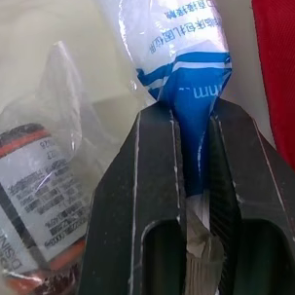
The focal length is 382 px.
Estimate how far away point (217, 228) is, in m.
0.071
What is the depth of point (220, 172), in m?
0.070
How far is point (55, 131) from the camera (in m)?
0.111
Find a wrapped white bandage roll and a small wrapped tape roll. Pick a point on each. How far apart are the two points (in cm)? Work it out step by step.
Wrapped white bandage roll: at (159, 3), depth ≈ 8.7 cm
Small wrapped tape roll: at (18, 198), depth ≈ 9.5 cm
Gap in the image plane ≈ 5.8 cm
Depth gap = 9.5 − 8.7 = 0.8 cm
Distance = √(gap in the image plane² + depth gap²) = √(5.8² + 0.8²) = 5.9 cm
